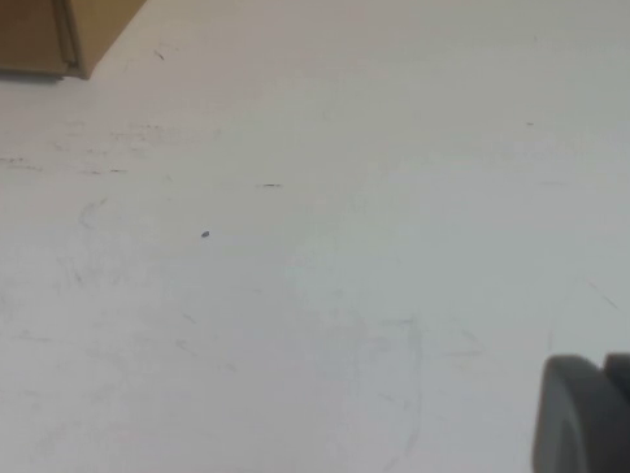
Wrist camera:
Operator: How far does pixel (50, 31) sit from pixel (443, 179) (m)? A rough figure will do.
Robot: Somewhere around 0.24 metres.
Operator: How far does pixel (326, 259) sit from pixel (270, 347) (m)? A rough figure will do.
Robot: Somewhere around 0.06 metres.
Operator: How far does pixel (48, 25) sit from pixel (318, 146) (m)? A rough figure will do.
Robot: Somewhere around 0.17 metres.
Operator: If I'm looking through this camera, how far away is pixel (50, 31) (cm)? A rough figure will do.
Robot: It's 44 centimetres away.
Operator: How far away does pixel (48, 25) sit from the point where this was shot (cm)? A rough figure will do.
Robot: That's 44 centimetres.
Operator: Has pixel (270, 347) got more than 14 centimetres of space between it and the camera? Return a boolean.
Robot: true
